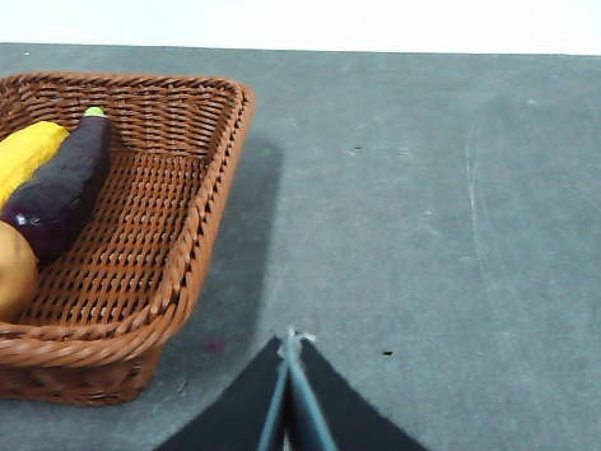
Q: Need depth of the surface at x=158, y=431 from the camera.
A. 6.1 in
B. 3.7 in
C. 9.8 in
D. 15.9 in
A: C
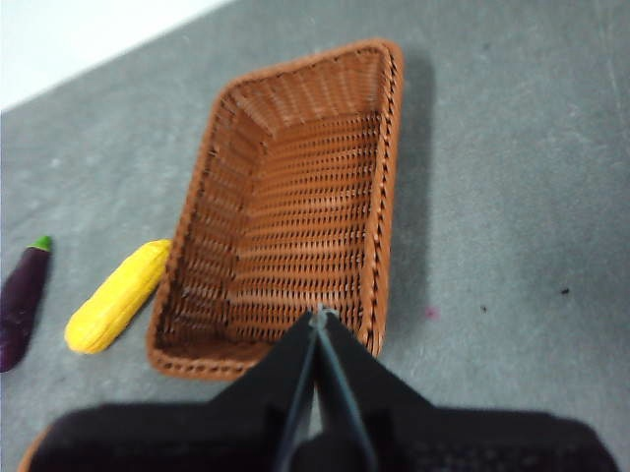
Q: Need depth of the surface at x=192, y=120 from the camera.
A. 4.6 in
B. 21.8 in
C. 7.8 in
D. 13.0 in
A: B
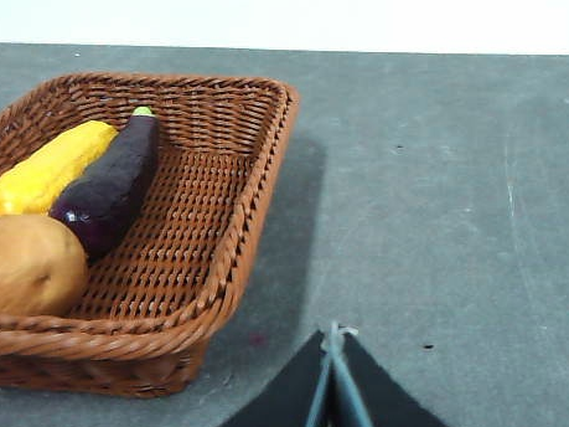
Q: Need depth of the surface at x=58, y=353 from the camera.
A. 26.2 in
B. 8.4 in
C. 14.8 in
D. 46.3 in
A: B
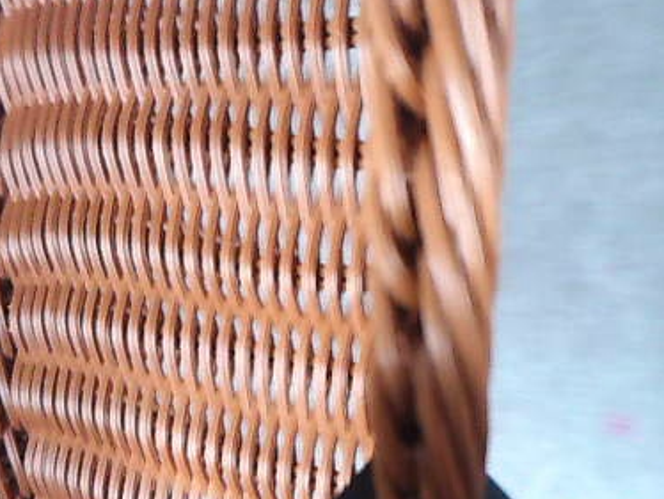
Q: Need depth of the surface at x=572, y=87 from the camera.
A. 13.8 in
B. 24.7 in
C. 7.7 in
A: A
